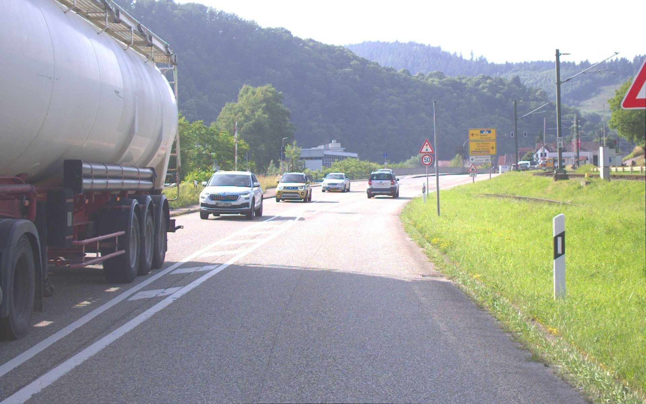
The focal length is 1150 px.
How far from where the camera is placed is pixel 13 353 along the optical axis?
9592mm

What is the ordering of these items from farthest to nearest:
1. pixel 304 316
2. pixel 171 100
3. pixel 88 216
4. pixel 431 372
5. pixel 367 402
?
1. pixel 171 100
2. pixel 88 216
3. pixel 304 316
4. pixel 431 372
5. pixel 367 402

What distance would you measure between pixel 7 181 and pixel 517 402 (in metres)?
6.29

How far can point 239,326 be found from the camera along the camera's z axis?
1154 centimetres

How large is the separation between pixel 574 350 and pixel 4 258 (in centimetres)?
499

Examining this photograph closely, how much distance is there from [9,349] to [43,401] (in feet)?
7.79

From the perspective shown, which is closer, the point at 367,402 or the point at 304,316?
the point at 367,402

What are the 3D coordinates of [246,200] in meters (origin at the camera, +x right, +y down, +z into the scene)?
(-2.57, 0.10, 39.99)

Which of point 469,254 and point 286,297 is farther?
point 469,254

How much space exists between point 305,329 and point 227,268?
7059mm

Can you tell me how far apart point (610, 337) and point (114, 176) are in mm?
7387

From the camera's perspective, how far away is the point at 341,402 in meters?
7.77

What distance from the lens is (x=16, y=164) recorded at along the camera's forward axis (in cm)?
1199

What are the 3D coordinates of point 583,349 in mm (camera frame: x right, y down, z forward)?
(2139, 1225, 9370)

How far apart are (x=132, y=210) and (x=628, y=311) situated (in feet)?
28.1

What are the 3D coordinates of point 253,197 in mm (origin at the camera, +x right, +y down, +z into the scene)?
(-2324, -31, 39926)

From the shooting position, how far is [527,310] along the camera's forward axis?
12073 mm

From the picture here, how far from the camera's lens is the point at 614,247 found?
19.3m

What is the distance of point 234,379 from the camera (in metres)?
8.55

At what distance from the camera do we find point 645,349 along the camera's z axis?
8.76 meters

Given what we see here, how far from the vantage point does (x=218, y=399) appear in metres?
7.74

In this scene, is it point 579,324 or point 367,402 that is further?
point 579,324

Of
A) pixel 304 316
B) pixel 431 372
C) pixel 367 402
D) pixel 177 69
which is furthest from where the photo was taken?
pixel 177 69
